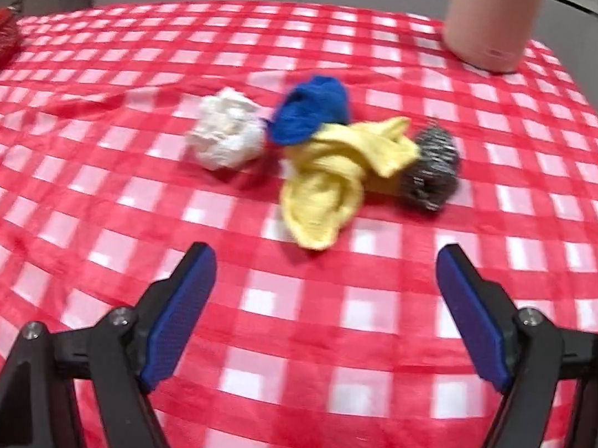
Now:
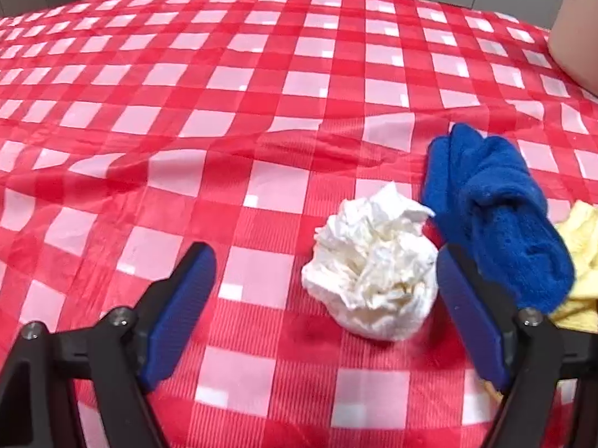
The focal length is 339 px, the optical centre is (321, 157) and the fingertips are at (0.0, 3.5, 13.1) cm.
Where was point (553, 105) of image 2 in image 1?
[416, 70]
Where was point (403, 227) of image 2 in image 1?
[231, 105]
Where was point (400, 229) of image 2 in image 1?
[229, 106]
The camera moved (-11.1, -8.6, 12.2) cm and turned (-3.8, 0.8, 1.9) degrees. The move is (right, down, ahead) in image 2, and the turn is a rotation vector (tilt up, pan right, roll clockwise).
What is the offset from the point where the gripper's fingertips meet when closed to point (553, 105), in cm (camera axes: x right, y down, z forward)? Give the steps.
Match in image 1: (416, 70)
Lens distortion: too large to triangulate
Depth ~ 25.9 cm
Right of the camera ~ 21.6 cm
Down from the camera ~ -4.8 cm
Offset = (right, down, depth) - fingertips = (21.6, -4.8, 25.9) - (0.0, 3.5, 13.1) = (21.6, -8.3, 12.8) cm
If I closed now, would that point be between the fingertips? no
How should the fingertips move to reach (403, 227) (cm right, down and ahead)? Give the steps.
Match in image 1: (231, 105)
Lens distortion: small
Corrected for the turn = (231, 105) rotated by (3.8, -0.8, -1.9) degrees = (223, 85)
Shift in x = 223 - 403 = -180 px
Pixels from centre = 223 - 321 = -98 px
Depth = (focal length * move right - pixels from centre * move ahead) / shift = (339 * (-11.1) - (-98) * 12.2) / (-180) = (-3762.9 - (-1195.6)) / (-180) = -2567.3 / (-180) = 14.3 cm
Right of the camera = (x - centre x) * depth / focal length = (403 - 321) * 14.3 / 339 = 3.5 cm
Down from the camera = (y - centre y) * depth / focal length = (227 - 157) * 14.3 / 339 = 3.0 cm
Offset = (right, down, depth) - fingertips = (3.5, 3.0, 14.3) - (0.0, 3.5, 13.1) = (3.5, -0.5, 1.2) cm
If I closed now, would that point be between the fingertips? maybe
